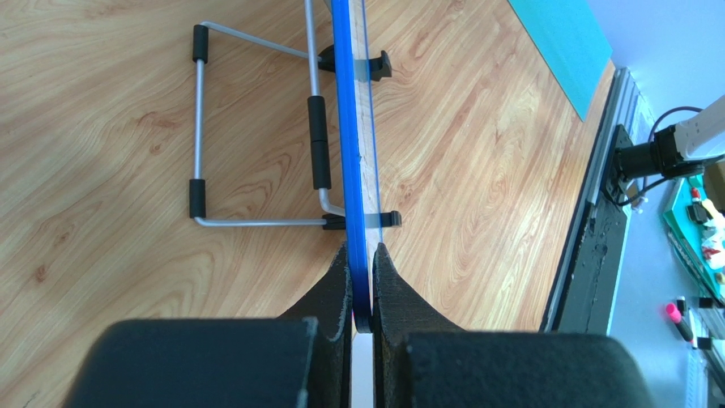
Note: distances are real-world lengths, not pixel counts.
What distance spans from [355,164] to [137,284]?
0.189 metres

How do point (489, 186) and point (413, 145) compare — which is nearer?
point (413, 145)

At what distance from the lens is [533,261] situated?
0.497 meters

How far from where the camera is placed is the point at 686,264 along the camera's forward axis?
0.859 metres

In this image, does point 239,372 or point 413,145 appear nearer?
point 239,372

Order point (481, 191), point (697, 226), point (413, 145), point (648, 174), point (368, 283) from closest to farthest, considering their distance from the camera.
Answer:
1. point (368, 283)
2. point (413, 145)
3. point (481, 191)
4. point (648, 174)
5. point (697, 226)

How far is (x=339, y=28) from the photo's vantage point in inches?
4.88

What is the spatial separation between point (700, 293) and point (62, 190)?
1214 mm

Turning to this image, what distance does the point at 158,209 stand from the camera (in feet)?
0.800

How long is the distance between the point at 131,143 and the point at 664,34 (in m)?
0.980

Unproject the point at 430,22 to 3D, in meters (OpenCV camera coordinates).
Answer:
(0.078, -0.227, 0.449)

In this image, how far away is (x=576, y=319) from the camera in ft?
1.747

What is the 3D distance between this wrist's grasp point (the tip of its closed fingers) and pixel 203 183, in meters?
0.163

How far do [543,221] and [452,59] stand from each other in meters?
0.263

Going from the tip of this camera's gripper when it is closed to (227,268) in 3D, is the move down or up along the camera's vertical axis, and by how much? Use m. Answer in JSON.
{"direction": "down", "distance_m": 0.025}

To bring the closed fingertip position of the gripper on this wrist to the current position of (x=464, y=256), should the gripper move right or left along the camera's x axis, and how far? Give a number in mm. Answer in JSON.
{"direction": "right", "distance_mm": 110}

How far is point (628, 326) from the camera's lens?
2.071 ft

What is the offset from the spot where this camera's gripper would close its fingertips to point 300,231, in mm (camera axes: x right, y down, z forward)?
(-54, 1, 153)

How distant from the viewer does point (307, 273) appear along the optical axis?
11.80 inches

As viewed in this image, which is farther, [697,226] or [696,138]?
[697,226]

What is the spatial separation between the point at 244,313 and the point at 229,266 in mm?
36

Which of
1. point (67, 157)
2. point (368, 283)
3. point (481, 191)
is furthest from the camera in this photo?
point (481, 191)

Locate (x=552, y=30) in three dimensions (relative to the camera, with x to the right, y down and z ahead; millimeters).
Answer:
(328, -314, 646)

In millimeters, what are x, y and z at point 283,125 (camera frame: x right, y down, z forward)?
(-71, -69, 309)

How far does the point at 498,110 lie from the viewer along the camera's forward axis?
0.507 m

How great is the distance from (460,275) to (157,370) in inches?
15.74

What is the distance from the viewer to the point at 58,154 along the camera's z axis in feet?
0.713
